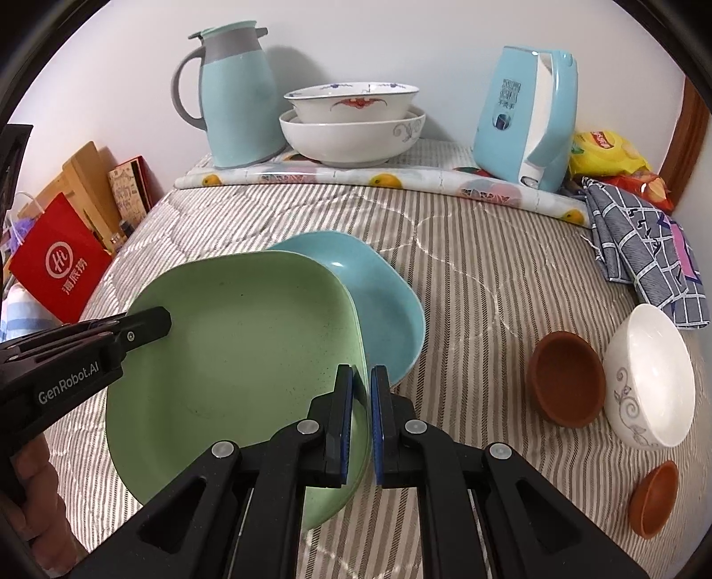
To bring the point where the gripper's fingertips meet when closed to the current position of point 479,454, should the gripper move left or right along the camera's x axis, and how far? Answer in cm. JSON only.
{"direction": "right", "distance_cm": 3.4}

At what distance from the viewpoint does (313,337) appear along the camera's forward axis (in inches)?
5.85

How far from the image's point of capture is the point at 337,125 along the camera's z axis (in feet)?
0.792

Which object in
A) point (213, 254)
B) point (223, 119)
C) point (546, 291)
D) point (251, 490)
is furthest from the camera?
point (223, 119)

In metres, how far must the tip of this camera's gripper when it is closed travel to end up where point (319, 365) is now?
0.028

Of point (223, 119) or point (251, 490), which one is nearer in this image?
point (251, 490)

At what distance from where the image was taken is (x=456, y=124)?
14.72 inches

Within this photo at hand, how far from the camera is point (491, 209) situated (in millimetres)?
283

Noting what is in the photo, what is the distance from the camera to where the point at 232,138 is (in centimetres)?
31.5

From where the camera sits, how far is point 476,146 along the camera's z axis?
0.324 metres

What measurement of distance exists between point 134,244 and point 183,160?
349mm

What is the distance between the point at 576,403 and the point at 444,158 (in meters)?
0.355

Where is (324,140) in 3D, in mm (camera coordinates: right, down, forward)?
(-41, -180, 262)

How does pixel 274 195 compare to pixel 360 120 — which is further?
pixel 274 195

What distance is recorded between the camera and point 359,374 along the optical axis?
115mm

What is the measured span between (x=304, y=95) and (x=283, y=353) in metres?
0.376

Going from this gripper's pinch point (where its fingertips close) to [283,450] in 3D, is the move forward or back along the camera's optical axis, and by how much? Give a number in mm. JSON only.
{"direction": "back", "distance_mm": 65}

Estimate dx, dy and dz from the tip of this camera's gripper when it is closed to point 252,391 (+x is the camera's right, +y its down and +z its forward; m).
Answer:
(-0.061, 0.012, 0.008)

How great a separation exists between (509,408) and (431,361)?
0.067m

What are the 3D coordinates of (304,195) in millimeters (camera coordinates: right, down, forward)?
(-67, -127, 301)

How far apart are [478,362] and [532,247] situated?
0.155 meters

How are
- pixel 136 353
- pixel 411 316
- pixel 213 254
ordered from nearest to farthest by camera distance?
pixel 136 353, pixel 411 316, pixel 213 254

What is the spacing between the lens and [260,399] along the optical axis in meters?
0.136

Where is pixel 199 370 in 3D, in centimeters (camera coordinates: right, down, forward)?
(-9.6, 4.0, 13.9)

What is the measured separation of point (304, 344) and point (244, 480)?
9.2 centimetres

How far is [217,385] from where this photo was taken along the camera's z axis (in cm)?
13.7

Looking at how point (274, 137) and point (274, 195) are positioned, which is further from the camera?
point (274, 137)
